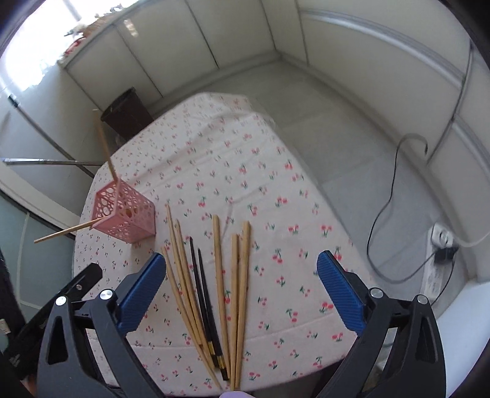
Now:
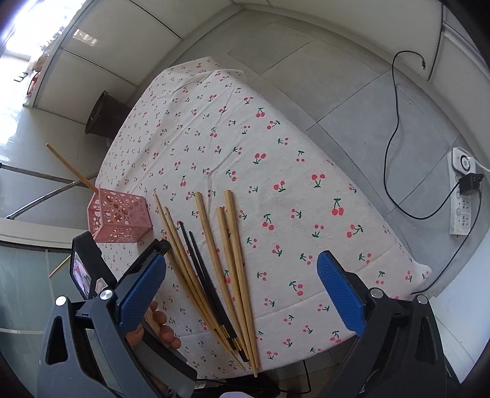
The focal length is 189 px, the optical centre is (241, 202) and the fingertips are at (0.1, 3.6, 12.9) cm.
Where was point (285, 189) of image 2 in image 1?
[298, 232]
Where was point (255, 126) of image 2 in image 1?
[282, 174]
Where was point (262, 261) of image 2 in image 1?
[265, 288]
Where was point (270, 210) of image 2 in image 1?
[282, 246]
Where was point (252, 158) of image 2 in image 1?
[275, 200]
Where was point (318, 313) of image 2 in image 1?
[306, 339]
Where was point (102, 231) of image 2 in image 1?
[109, 220]
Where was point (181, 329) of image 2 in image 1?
[159, 339]
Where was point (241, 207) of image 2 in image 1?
[255, 239]
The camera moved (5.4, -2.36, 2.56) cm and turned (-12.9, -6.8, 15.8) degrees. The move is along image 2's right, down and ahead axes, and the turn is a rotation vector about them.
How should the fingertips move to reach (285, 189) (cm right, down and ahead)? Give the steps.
Same point in image 1: (298, 232)
Lens distortion: small
Corrected for the turn = (298, 232) rotated by (12.9, 6.8, -15.8) degrees = (324, 169)
Shift in x = 324 - 285 = 39 px
Pixels from centre = 324 - 241 = 83 px
Depth = (focal length * move right - pixels from centre * move ahead) / shift = (189 * 5.4 - 83 * 2.56) / 39 = (1020.6 - 212.48) / 39 = 808.12 / 39 = 20.7 cm
Right of the camera = (x - centre x) * depth / focal length = (285 - 241) * 20.7 / 189 = 4.8 cm
Down from the camera = (y - centre y) * depth / focal length = (189 - 202) * 20.7 / 189 = -1.4 cm
Offset = (right, down, depth) - fingertips = (4.8, -1.4, 20.7) - (0.1, 3.6, 12.9) = (4.7, -5.0, 7.8) cm
Is that point where the fingertips would close? no
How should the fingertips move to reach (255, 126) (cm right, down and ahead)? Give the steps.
Same point in image 1: (282, 174)
Lens distortion: small
Corrected for the turn = (282, 174) rotated by (12.9, 6.8, -15.8) degrees = (293, 112)
Shift in x = 293 - 255 = 38 px
Pixels from centre = 293 - 241 = 52 px
Depth = (focal length * move right - pixels from centre * move ahead) / shift = (189 * 5.4 - 52 * 2.56) / 38 = (1020.6 - 133.12) / 38 = 887.48 / 38 = 23.4 cm
Right of the camera ~ 1.8 cm
Down from the camera ~ -10.0 cm
Offset = (right, down, depth) - fingertips = (1.8, -10.0, 23.4) - (0.1, 3.6, 12.9) = (1.7, -13.6, 10.5) cm
Is that point where the fingertips would close? no
